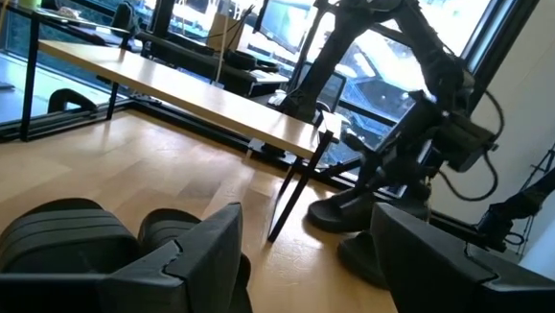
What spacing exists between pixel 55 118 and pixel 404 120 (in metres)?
0.594

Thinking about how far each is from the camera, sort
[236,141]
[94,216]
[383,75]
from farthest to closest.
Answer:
[383,75] > [236,141] > [94,216]

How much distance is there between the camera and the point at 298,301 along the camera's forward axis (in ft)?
1.150

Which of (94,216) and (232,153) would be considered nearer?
(94,216)

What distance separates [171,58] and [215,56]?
15.6cm

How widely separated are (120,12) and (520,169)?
4071 mm

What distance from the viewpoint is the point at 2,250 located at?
0.728ft

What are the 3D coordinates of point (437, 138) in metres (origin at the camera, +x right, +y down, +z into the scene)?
(0.257, -0.028, 0.500)

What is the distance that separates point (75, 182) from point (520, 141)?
12.761ft

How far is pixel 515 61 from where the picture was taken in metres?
2.955

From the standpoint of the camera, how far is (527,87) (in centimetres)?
298.3

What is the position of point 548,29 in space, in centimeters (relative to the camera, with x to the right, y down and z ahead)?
(242.8, -113.6, 281.6)

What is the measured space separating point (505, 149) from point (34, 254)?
12.766 ft

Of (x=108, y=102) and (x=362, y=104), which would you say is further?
(x=362, y=104)

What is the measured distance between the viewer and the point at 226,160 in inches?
26.52

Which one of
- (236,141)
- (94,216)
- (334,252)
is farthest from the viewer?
(236,141)

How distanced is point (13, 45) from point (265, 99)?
3.231m

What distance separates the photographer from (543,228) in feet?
10.026

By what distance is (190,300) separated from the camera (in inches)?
2.33

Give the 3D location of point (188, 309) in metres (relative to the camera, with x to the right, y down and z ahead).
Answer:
(-0.017, 0.029, 0.058)

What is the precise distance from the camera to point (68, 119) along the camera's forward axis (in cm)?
54.2

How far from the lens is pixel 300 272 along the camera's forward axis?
0.404 metres

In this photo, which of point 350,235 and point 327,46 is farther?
point 327,46
